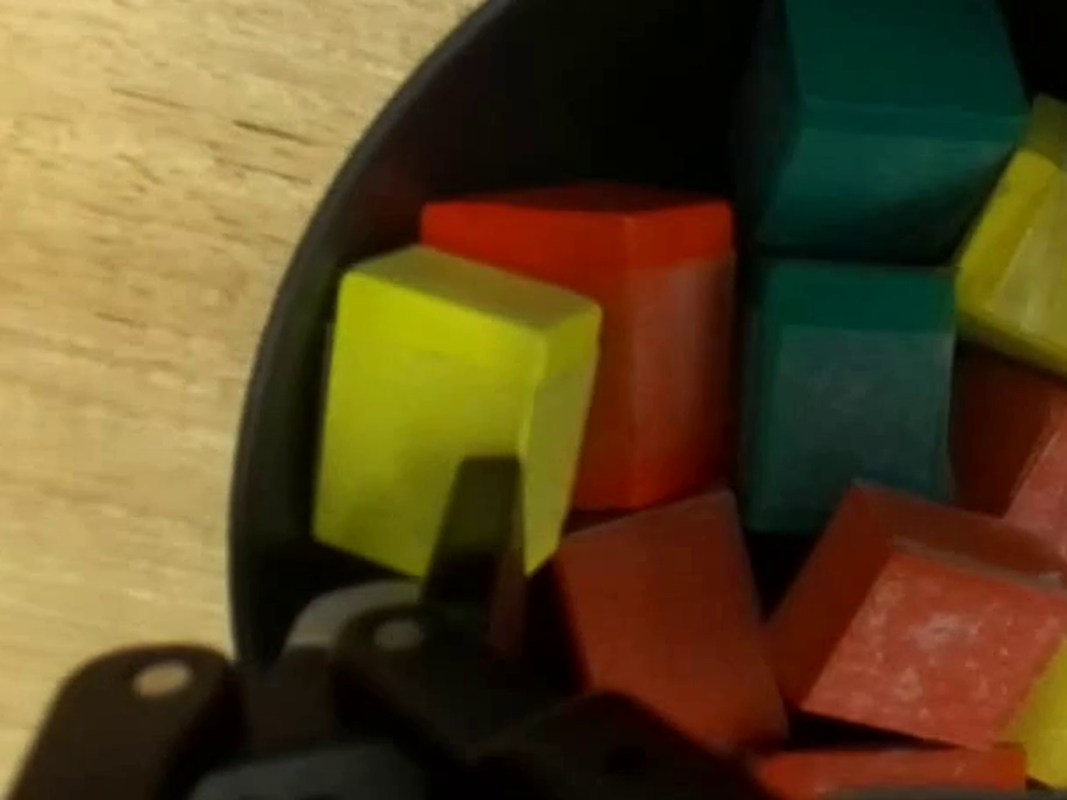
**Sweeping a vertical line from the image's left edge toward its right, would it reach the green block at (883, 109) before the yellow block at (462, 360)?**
no

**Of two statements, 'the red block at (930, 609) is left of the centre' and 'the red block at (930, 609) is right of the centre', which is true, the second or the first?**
the second

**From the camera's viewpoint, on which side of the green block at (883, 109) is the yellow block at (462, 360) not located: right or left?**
right

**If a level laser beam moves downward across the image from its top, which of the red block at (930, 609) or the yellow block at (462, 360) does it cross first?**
the yellow block

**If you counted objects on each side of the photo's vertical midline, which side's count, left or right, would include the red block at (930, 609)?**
right

